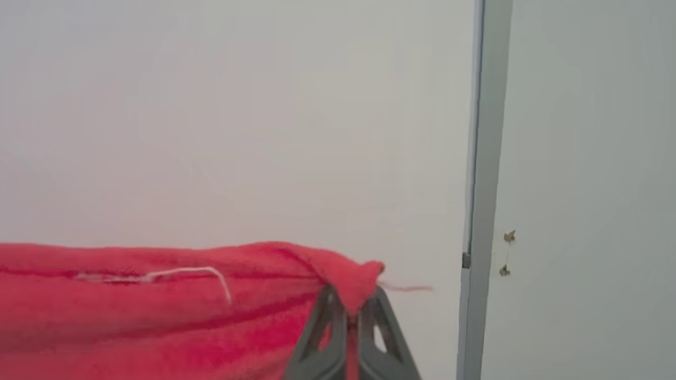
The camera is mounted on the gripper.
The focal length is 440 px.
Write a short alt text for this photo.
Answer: A gripper holds up red fabric in front of a plain, pale background.
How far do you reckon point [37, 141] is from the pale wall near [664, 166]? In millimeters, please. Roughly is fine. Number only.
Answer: 623
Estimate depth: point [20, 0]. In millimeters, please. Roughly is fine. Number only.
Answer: 401
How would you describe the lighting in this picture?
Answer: The lighting is soft and fairly even, with no harsh shadows.
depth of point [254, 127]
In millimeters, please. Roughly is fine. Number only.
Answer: 405
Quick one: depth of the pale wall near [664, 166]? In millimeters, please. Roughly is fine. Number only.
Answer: 447
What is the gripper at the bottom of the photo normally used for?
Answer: It is used to grasp and hold objects so they can be moved.
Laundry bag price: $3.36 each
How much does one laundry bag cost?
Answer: $3.36
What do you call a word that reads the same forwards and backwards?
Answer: A palindrome
